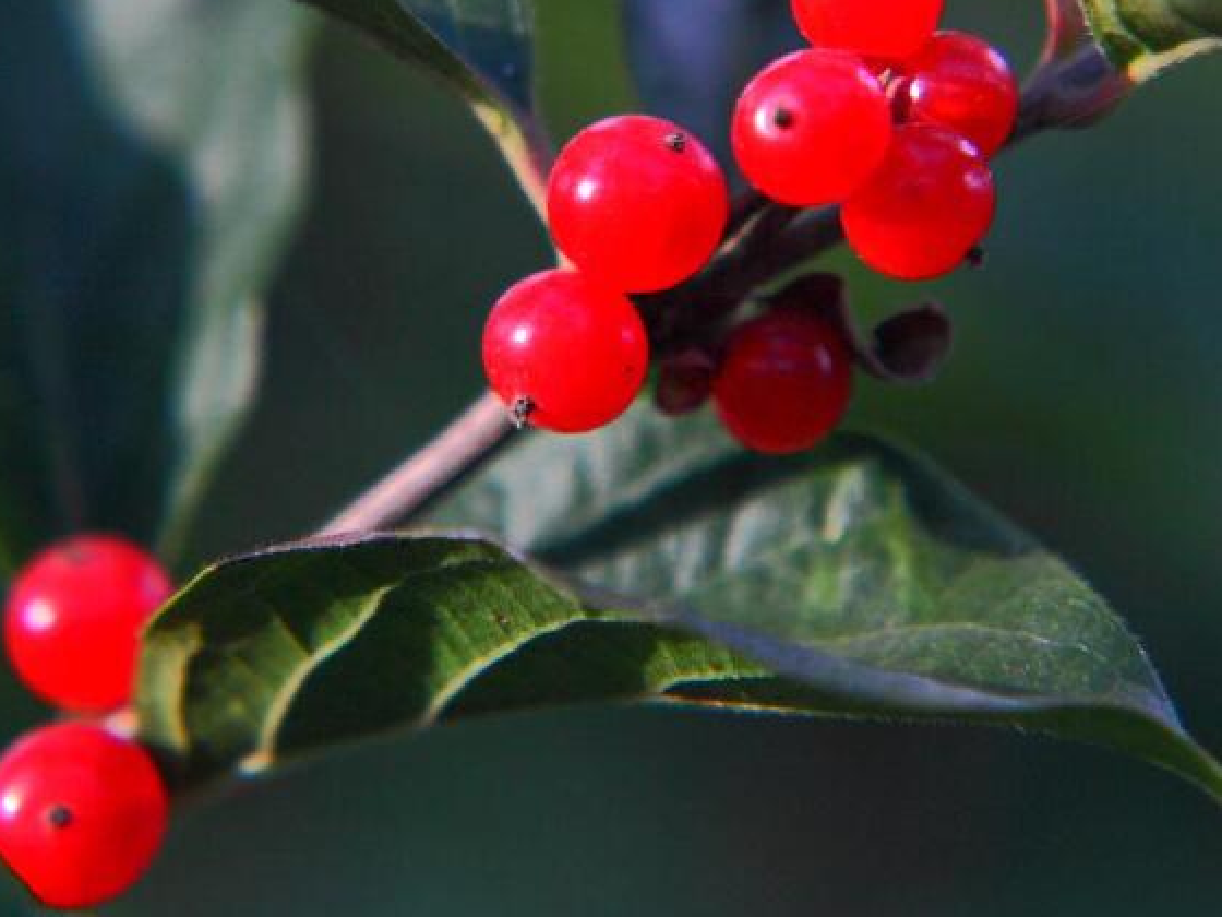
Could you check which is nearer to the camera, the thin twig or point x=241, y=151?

The thin twig

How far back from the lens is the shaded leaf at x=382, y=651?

12.6 cm

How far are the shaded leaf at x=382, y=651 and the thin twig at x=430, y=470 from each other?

0.8 cm

